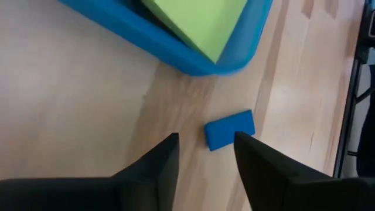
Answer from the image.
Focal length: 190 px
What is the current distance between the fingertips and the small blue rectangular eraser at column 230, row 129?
About 0.045 m.
